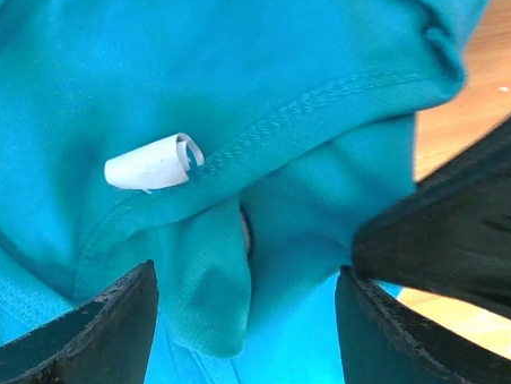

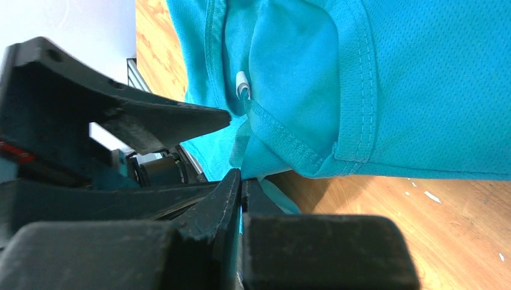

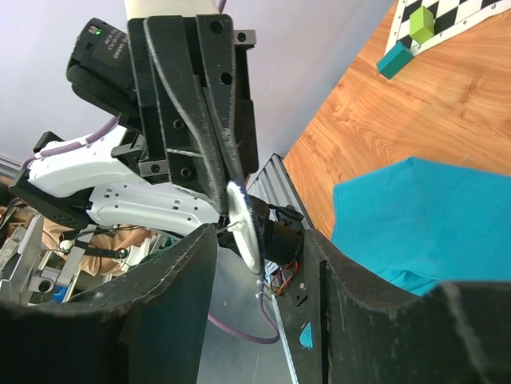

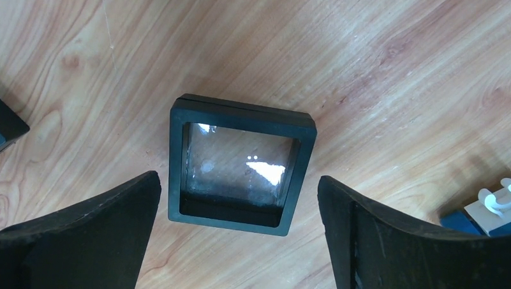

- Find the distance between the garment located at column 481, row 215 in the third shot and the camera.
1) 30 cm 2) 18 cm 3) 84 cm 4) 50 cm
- 1
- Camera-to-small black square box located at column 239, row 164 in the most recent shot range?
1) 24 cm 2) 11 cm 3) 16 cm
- 3
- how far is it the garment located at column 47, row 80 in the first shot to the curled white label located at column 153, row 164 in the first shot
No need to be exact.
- 5 cm
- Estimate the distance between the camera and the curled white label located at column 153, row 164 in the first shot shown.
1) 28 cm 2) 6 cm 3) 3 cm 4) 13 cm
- 4
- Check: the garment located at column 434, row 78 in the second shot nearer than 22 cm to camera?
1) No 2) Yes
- 2
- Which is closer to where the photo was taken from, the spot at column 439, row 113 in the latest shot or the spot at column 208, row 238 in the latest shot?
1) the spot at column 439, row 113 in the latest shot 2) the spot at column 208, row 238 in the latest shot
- 1
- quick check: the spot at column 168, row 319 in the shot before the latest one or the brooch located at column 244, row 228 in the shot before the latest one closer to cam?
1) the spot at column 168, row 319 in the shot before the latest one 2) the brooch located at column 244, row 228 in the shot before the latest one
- 1
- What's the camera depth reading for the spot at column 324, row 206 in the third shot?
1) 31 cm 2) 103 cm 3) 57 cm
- 3
